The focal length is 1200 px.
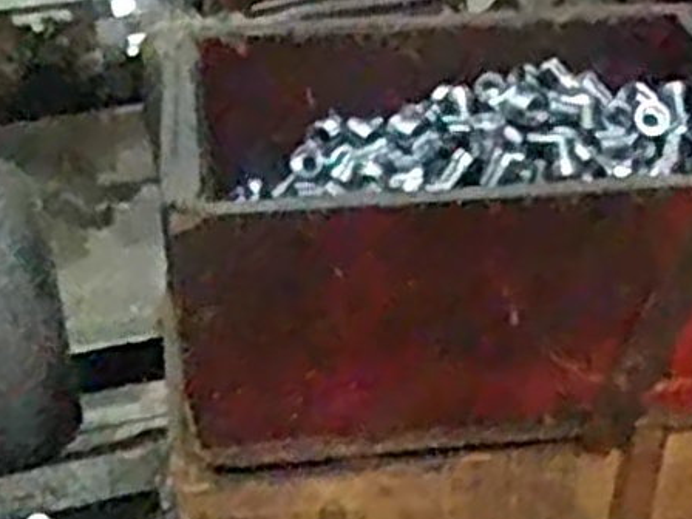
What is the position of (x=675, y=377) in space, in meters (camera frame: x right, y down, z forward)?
(0.181, 0.065, 0.659)

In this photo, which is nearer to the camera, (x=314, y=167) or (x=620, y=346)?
(x=620, y=346)

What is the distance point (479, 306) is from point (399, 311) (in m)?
0.04

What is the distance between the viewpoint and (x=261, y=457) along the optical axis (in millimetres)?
642

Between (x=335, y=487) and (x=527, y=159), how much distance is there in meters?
0.22

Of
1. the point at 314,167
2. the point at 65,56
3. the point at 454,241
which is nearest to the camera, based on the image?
the point at 454,241

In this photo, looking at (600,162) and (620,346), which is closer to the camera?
(620,346)

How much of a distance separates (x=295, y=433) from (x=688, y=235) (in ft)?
0.74

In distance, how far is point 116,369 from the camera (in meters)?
1.06

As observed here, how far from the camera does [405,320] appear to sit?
0.61 meters

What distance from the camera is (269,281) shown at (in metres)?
0.59

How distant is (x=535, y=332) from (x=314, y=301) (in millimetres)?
119

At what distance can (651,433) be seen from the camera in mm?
676

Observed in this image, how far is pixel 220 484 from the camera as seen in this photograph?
0.65m

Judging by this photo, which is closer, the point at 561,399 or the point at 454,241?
the point at 454,241

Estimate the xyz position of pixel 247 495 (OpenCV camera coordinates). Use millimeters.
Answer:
(-54, 131, 657)

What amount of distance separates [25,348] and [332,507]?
0.635ft

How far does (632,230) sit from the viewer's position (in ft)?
1.96

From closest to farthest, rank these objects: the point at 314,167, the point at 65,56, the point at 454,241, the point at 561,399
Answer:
the point at 454,241
the point at 561,399
the point at 314,167
the point at 65,56

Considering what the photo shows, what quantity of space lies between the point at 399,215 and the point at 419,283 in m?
0.04

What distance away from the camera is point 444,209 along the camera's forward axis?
0.58 meters

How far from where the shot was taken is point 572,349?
2.090ft

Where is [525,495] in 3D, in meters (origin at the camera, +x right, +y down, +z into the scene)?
(0.102, 0.134, 0.676)
